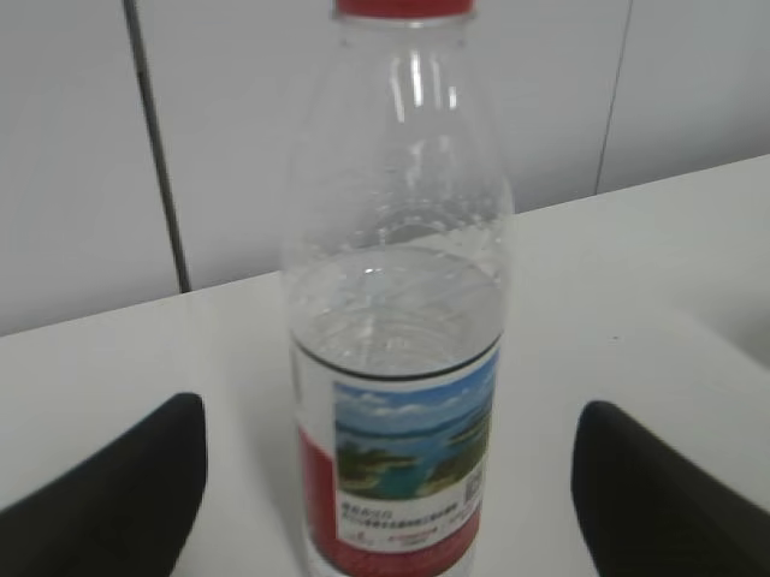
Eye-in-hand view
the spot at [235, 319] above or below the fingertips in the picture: above
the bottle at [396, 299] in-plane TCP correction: 0.0 centimeters to the right / 1.3 centimeters up
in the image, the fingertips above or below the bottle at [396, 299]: below
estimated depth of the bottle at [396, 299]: 14.6 centimeters
